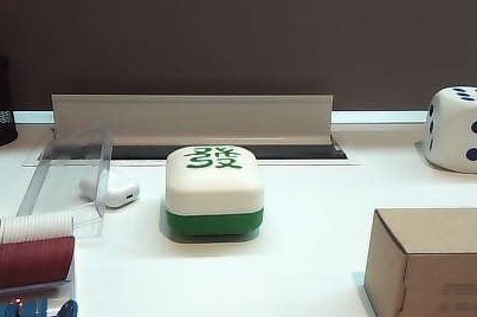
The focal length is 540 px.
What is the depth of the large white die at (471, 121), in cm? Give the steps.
Physical size ≈ 10.4 cm
Edges: (466, 172), (475, 86)
Size in the image = √((475 − 466)² + (172 − 86)²) = 86 px
Distance = focal length × physical size ÷ size in the image = 540 × 10.4 ÷ 86 = 65.3 cm
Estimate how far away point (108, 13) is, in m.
0.693
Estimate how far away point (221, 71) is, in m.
0.735
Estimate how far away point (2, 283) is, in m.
0.378
